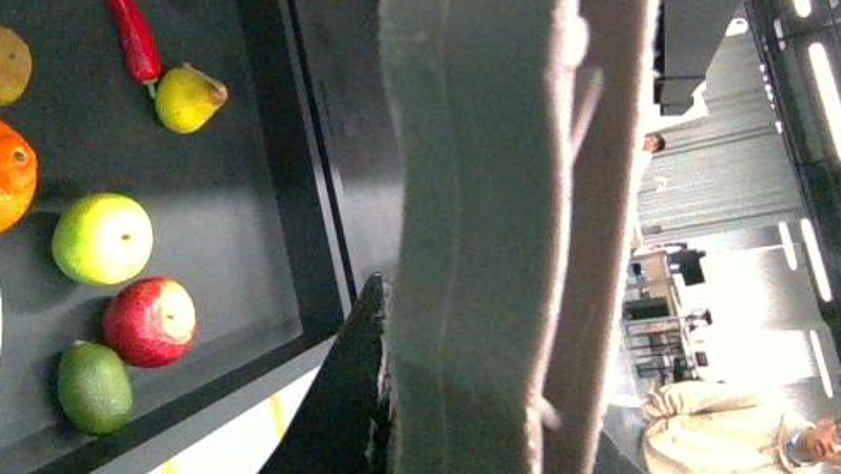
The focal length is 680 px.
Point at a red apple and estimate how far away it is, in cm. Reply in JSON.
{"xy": [149, 322], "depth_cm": 58.4}
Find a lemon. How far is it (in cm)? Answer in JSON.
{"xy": [188, 96], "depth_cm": 71.8}
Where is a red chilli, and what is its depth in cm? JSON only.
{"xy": [139, 45], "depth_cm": 70.5}
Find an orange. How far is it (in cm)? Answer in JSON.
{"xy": [2, 156], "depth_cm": 47.3}
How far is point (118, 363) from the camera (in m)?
0.563
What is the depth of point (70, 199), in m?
0.605
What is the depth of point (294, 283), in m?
0.894
